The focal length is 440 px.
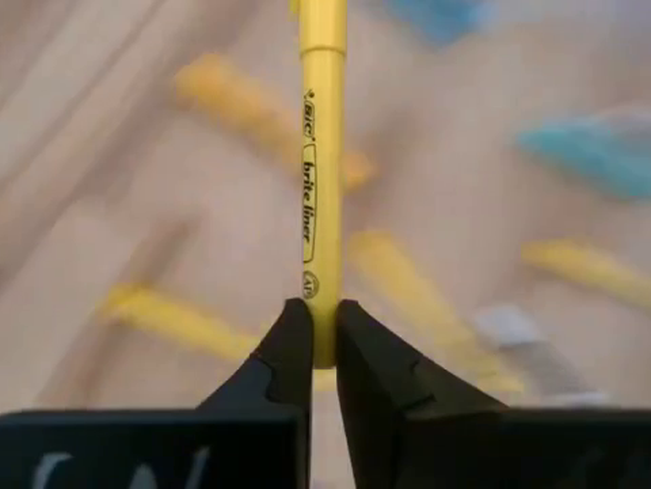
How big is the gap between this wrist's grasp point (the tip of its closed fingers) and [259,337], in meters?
0.145

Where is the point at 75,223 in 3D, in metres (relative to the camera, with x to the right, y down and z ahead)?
(-0.135, -0.011, 0.224)

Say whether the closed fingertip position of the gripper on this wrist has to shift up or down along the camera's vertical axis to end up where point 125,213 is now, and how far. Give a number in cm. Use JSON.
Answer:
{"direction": "up", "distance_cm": 3.7}

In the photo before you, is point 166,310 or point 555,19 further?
point 555,19

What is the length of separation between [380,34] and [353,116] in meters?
0.069

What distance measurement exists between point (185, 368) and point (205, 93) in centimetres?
16.3

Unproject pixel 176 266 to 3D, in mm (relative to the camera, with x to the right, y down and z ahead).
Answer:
(-83, 12, 238)

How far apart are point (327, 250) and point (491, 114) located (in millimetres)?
277

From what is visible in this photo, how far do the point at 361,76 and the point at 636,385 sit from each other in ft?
0.949

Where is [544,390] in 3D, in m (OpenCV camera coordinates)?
(0.143, 0.096, 0.301)

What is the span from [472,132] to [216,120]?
0.181 metres

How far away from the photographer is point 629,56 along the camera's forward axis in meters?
0.393

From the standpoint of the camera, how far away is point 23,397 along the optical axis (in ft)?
0.661

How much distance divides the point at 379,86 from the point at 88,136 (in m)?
0.189

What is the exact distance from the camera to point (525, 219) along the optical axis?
0.323 metres

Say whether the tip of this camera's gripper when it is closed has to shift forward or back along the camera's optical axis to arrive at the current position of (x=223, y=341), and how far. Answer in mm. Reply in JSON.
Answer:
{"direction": "forward", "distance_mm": 126}

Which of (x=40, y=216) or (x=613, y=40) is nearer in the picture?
(x=40, y=216)

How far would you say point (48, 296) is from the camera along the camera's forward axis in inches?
8.40

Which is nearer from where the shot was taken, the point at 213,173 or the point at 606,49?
the point at 213,173

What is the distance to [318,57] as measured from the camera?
0.329ft

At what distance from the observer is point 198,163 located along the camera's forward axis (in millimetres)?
253

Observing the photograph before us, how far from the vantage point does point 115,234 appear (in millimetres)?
231

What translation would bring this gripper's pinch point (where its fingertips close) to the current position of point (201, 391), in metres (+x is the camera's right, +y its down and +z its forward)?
(-0.067, 0.059, 0.120)

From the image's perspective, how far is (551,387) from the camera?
0.994 ft

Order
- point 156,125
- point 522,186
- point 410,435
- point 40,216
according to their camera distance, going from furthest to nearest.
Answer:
point 522,186
point 156,125
point 40,216
point 410,435

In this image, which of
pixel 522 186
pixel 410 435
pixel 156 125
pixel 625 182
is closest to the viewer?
pixel 410 435

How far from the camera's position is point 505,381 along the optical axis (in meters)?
0.292
